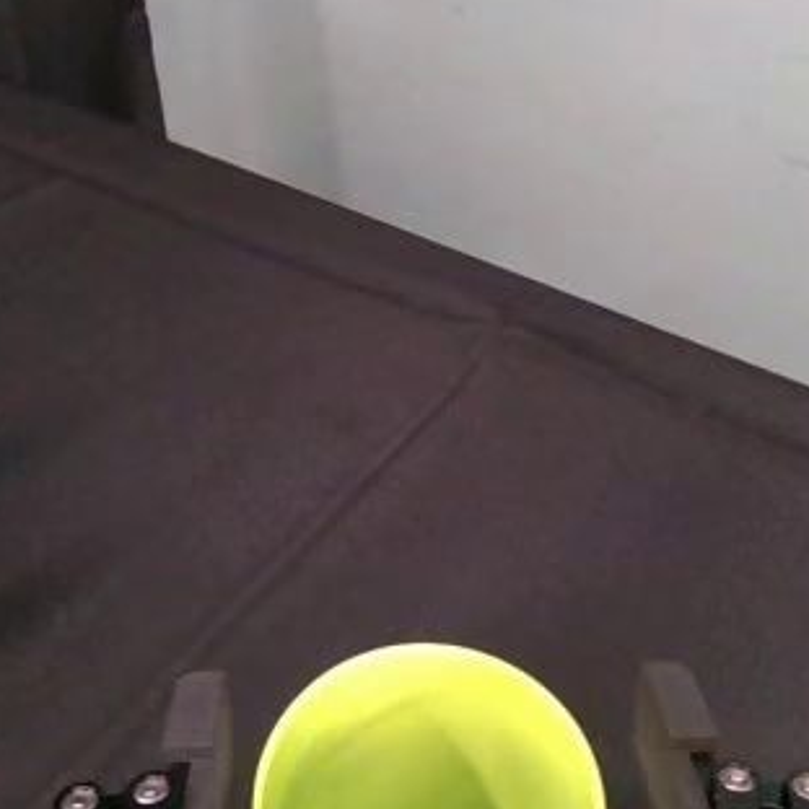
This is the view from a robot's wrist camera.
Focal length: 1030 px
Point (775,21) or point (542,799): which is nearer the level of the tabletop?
It's point (775,21).
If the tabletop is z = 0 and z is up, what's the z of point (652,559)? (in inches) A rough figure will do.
Its height is 0in.
